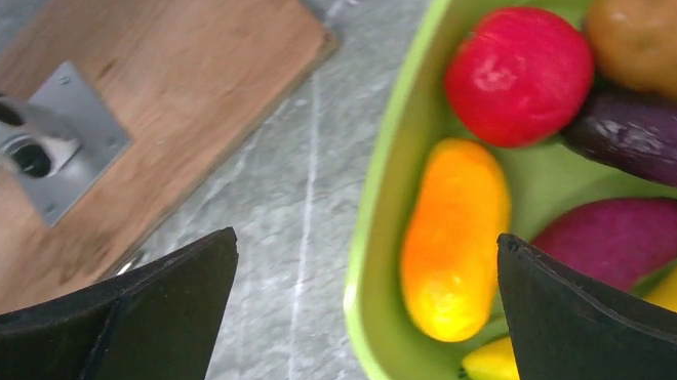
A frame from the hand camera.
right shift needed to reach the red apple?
yes
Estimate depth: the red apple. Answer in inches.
8.9 inches
